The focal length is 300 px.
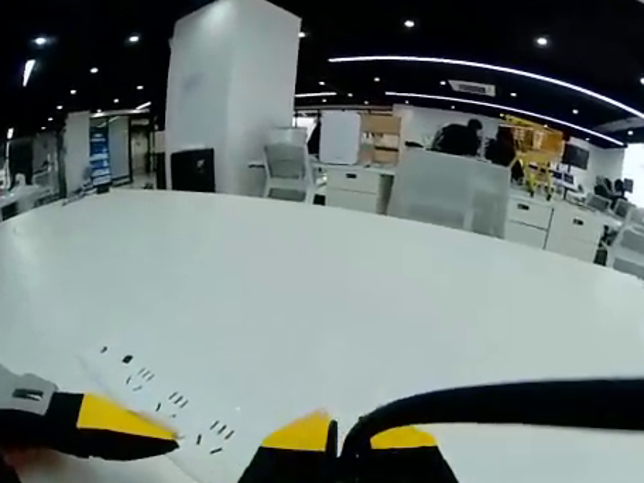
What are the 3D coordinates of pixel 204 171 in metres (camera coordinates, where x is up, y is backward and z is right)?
(0.629, -2.440, -1.040)

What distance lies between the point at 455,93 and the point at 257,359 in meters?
5.823

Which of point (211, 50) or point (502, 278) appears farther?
point (211, 50)

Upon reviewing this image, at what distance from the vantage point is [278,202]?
79.8cm

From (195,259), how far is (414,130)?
531.1 centimetres

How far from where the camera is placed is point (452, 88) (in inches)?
180.29

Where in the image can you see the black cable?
[554, 403]

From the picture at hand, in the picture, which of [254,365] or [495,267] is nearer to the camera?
[254,365]

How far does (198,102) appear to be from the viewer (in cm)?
250.3

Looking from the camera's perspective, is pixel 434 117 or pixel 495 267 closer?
pixel 495 267

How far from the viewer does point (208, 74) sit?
237.6 cm

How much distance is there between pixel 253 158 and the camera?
2811 millimetres

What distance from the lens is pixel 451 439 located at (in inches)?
5.65

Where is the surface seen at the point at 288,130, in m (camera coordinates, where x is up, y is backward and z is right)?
(0.902, -2.296, -0.278)

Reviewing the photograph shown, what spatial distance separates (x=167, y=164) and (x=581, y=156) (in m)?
5.768

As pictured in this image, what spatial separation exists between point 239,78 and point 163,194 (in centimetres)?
192.7

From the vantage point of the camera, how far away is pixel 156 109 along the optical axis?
2.809m

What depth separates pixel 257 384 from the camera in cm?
19.4
